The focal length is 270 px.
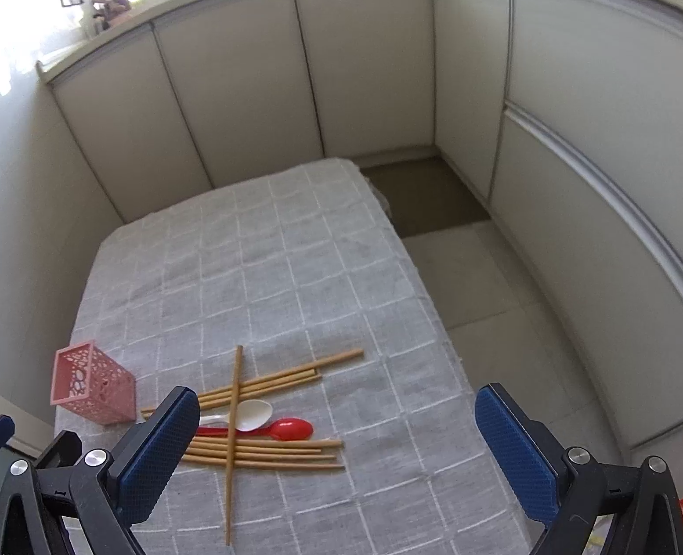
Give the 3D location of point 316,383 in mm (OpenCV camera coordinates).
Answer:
(-26, 112, 303)

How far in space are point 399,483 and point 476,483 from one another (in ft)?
0.250

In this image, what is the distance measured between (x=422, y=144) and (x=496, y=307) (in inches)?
27.86

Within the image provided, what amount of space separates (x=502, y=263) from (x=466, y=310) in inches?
8.38

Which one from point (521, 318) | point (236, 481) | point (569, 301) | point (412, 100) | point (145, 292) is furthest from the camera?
point (412, 100)

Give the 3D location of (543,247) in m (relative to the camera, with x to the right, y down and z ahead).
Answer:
(0.460, -0.067, 0.568)

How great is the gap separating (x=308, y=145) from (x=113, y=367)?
91.0 cm

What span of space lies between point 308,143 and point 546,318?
92.2 cm

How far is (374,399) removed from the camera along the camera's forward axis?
0.285 metres

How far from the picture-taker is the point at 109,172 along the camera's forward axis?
775 mm

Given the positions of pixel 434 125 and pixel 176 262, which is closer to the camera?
pixel 176 262

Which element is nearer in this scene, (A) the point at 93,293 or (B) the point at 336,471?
(B) the point at 336,471

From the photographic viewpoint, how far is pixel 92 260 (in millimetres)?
688

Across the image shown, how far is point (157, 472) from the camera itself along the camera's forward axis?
2.50 inches

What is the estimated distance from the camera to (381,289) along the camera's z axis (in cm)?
36.4

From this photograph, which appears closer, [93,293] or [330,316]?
[330,316]

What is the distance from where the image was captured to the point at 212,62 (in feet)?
2.164

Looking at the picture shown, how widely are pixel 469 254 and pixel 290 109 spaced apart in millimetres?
720

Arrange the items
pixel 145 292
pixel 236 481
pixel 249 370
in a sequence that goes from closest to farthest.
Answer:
pixel 236 481, pixel 249 370, pixel 145 292

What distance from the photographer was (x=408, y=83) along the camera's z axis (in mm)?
859

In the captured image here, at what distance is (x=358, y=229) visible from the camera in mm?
433

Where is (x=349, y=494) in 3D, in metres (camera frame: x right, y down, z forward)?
(0.009, 0.203, 0.228)

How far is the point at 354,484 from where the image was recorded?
234 millimetres
